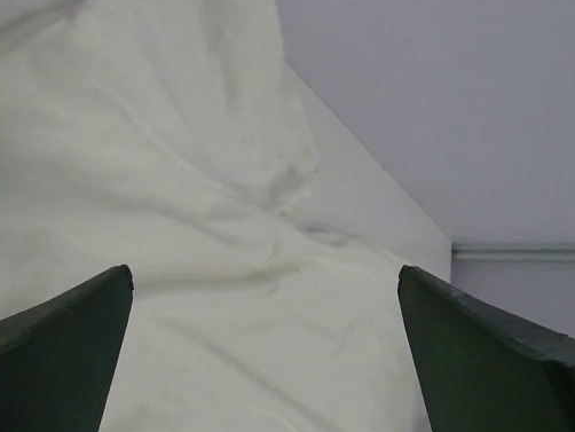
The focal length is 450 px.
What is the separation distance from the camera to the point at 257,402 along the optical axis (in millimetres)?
319

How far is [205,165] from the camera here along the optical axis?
0.284 m

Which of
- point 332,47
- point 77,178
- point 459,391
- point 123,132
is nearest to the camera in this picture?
point 459,391

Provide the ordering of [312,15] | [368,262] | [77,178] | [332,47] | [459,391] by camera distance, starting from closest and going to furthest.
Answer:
[459,391]
[77,178]
[312,15]
[332,47]
[368,262]

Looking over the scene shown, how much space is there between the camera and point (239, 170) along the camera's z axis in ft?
1.034

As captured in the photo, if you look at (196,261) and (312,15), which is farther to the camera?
(312,15)

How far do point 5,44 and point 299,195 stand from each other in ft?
0.808

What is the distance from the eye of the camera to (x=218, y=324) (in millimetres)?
287

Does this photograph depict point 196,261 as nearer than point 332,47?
Yes

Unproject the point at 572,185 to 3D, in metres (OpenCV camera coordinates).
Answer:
(0.352, -0.038, 0.566)

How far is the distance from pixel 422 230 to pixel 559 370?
67.3 cm

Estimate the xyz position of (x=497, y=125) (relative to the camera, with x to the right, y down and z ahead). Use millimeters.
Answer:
(205, -88, 446)

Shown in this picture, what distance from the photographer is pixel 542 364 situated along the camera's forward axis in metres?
0.073

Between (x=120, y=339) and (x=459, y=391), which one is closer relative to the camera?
(x=459, y=391)

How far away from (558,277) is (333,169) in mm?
624

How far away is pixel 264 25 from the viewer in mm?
342

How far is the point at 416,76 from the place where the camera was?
38.3 cm

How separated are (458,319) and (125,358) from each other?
177mm

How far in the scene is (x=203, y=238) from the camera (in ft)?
0.912

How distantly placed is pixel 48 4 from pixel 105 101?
49 millimetres

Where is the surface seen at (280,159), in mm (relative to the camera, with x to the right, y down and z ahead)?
(-6, -45, 361)

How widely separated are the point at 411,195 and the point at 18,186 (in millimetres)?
570

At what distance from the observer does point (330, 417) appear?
416 millimetres
